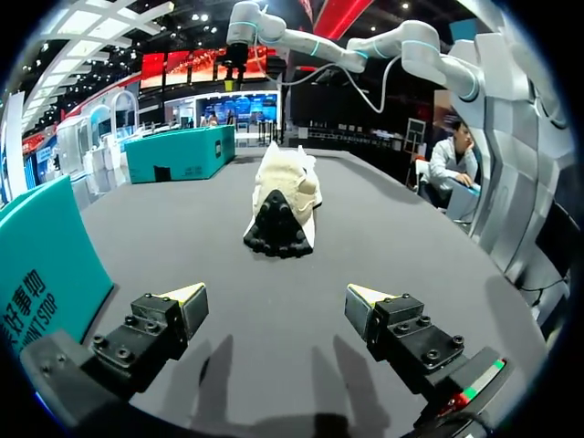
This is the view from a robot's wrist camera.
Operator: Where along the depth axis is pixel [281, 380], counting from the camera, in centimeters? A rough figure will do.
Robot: ~10cm
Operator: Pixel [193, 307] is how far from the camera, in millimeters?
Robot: ~83mm
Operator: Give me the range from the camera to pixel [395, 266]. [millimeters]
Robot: ~216mm
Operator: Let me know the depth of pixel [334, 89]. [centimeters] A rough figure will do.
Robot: ~216cm
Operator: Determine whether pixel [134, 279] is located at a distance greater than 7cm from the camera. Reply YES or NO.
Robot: YES
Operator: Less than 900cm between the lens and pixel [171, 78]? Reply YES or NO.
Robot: YES
